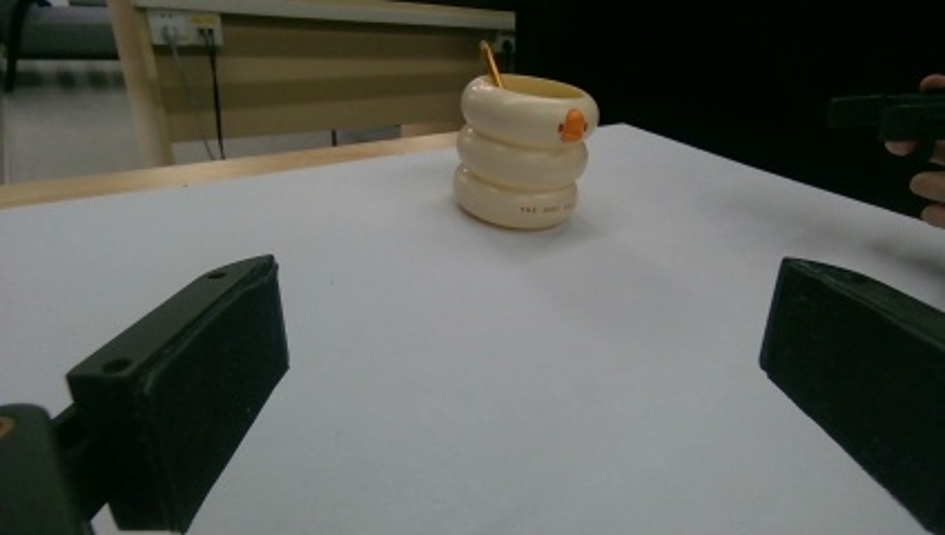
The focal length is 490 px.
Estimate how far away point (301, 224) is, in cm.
34.4
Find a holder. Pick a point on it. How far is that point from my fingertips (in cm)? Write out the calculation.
Where the fingertips would meet: pixel (515, 276), depth ≈ 11.2 cm
Holder: pixel (524, 152), depth ≈ 34.3 cm
Forward = object depth − fingertip depth = 34.3 − 11.2 = 23.1 cm
Right of the fingertips ≈ 2.7 cm
Down from the fingertips ≈ -8.4 cm
Distance = √(forward² + right² + down²) = √(23.1² + 2.7² + (-8.4)²) = 24.7 cm
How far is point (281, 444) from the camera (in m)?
0.190
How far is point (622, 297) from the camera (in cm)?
31.2
